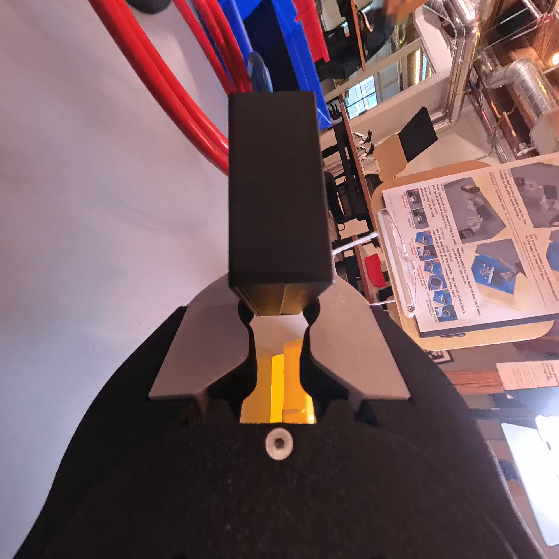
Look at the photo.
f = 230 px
Q1. Depth reading at the switch at pixel (277, 193), in inches? Return JSON.
A1. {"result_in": 2.3}

Q2. Which of these two is further from the camera: point (260, 416), point (538, 56)? Return JSON.
A2. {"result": "point (538, 56)"}

Q3. How far off is point (554, 192) from whoever took this picture, in inches? Return JSON.
A3. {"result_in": 16.7}

Q4. I need to know if point (418, 389) is closer than 2 inches to the camera. Return JSON.
A4. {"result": false}

Q5. which is deeper point (367, 43) or point (30, 194)
Return JSON.
A5. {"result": "point (367, 43)"}

Q6. Next, the distance between the switch at pixel (277, 193) and point (500, 35). Answer in inches. Return JSON.
A6. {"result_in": 227.4}

Q7. Point (500, 35) is how far from the camera, in inches? Return JSON.
A7. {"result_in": 133.0}

